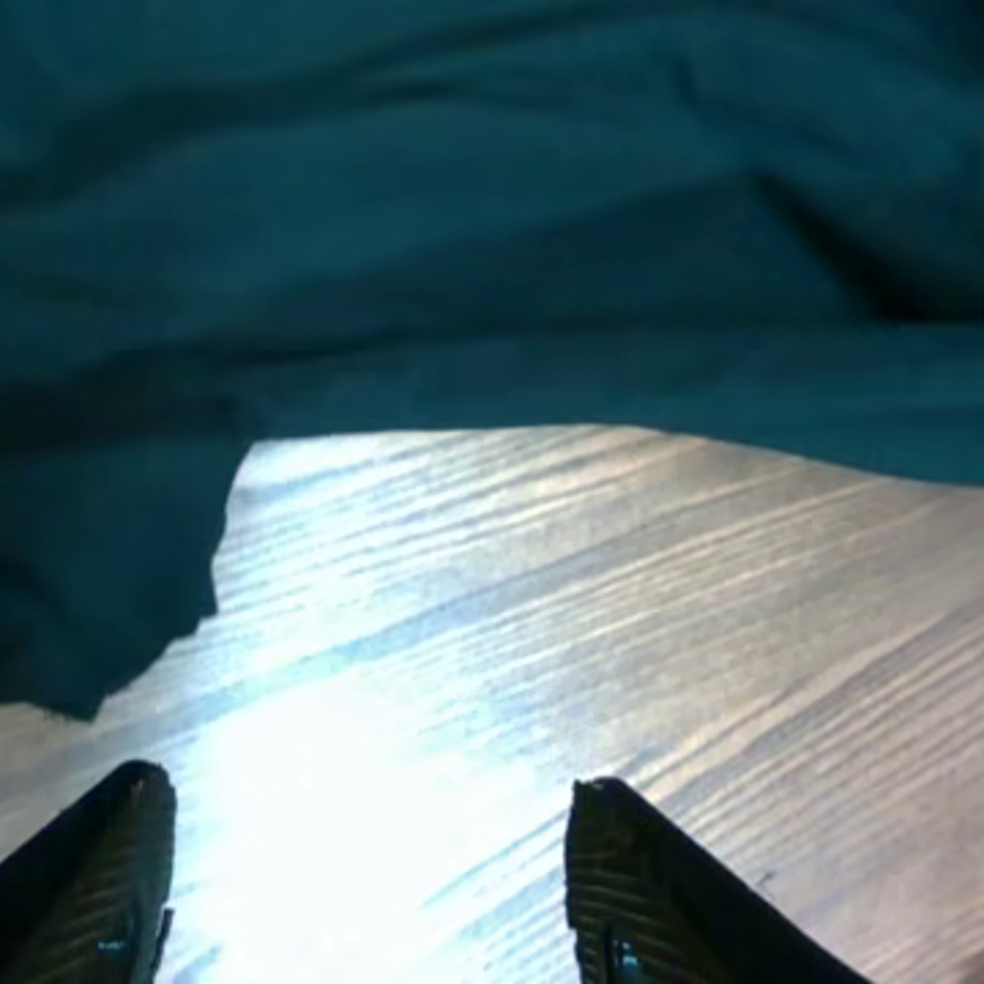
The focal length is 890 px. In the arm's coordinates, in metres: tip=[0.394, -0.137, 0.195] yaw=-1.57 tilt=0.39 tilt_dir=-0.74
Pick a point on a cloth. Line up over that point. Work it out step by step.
Cloth: pixel (832, 230)
Where the gripper would land: (206, 496)
Gap right in the image ≈ 0.228 m
Gap up in the image ≈ 0.092 m
Image right, in the arm's axes = (cos(yaw), sin(yaw)) = (cos(-1.57), sin(-1.57)) = (0.001, -1.000)
Image up, in the arm's axes = (-sin(yaw), cos(yaw)) = (1.000, 0.001)
Move = gap right × image right + gap up × image up = 0.228 × (0.001, -1.000) + 0.092 × (1.000, 0.001) = (0.092, -0.228) m
Goal = tip + move = (0.394, -0.137) + (0.092, -0.228) = (0.486, -0.365) m
Length of the move = √(0.092² + (-0.228)²) = 0.246 m
Lined up before moving (within 0.02 m)? 0.246 ≥ 0.02, so no
